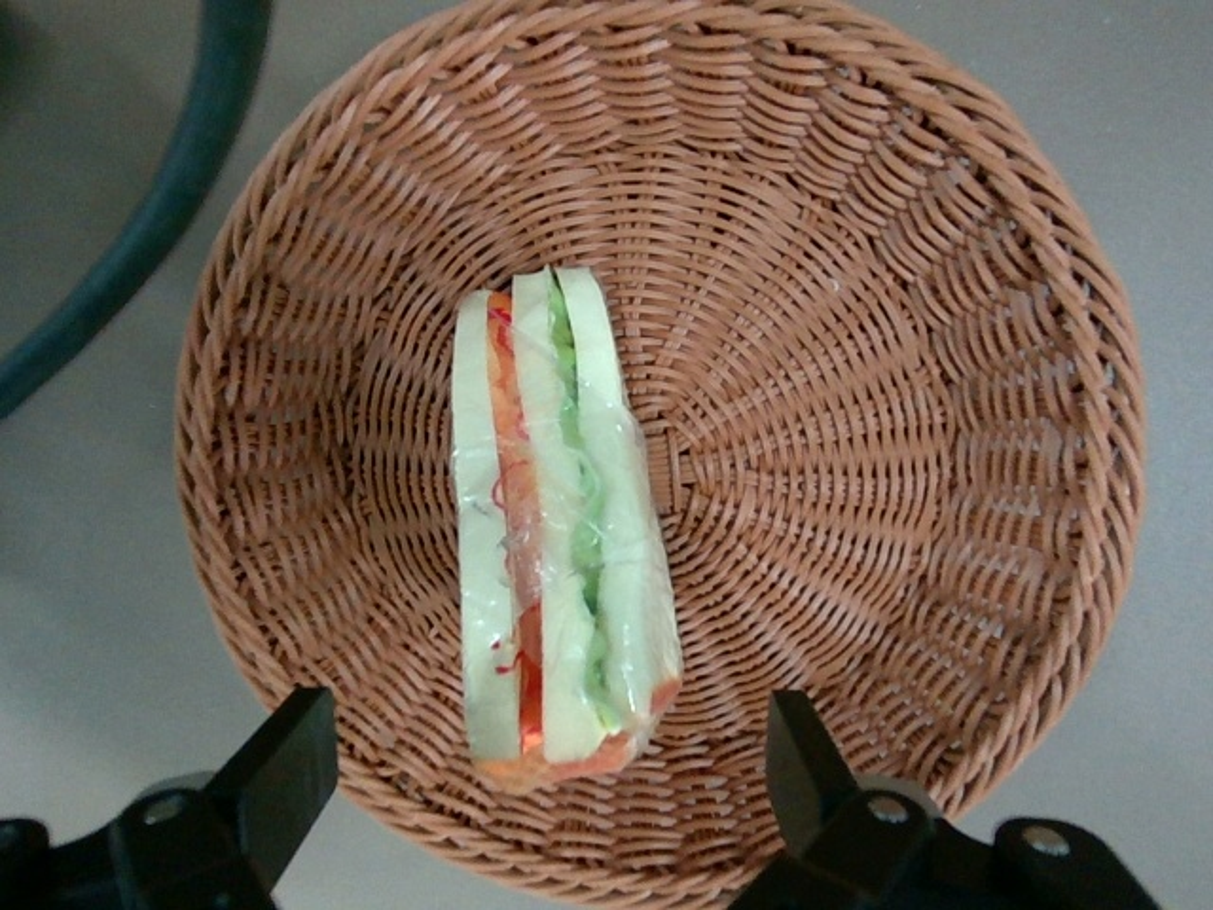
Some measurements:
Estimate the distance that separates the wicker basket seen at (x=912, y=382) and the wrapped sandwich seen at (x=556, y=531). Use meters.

0.138 m

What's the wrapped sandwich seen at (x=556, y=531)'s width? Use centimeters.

5.3 cm

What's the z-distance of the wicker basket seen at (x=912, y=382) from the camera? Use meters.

0.245 m

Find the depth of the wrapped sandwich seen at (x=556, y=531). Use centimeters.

18.4 cm

